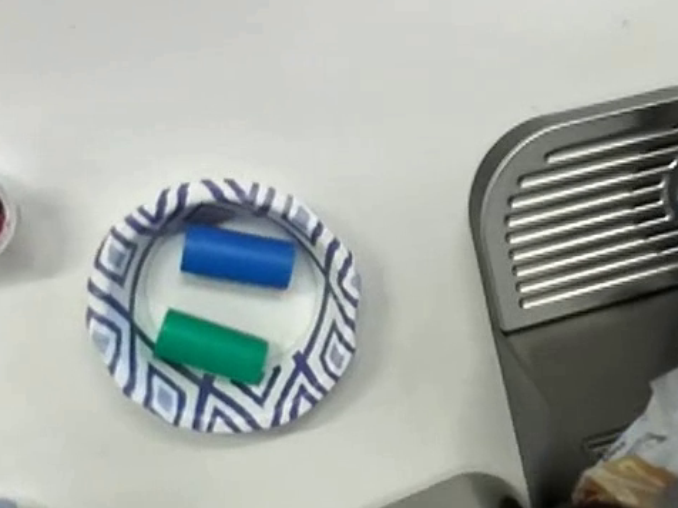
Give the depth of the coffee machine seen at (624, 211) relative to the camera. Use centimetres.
63.7cm from the camera.
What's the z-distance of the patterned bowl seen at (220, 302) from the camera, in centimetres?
Depth: 65.8cm.
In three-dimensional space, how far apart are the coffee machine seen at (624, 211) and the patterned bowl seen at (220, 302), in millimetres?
Somewhere around 252mm.
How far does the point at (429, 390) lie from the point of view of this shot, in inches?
It's roughly 27.2in from the lens.
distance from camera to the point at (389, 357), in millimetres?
Close to 683mm.
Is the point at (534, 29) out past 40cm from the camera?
Yes.
